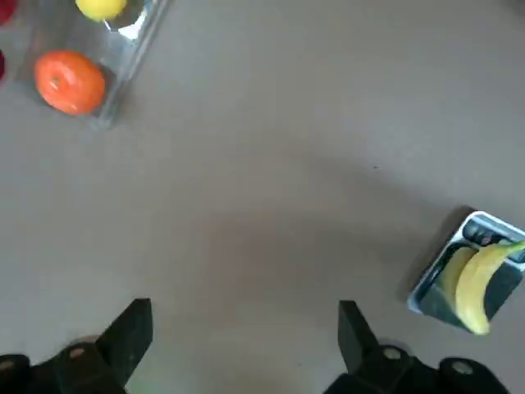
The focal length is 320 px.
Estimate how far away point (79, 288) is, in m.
0.57
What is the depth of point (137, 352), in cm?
12.6
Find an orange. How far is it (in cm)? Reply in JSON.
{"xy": [70, 82], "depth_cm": 39.0}
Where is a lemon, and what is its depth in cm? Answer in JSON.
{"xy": [95, 12], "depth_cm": 36.9}
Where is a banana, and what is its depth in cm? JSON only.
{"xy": [480, 268], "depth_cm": 49.8}
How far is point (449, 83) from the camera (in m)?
0.48
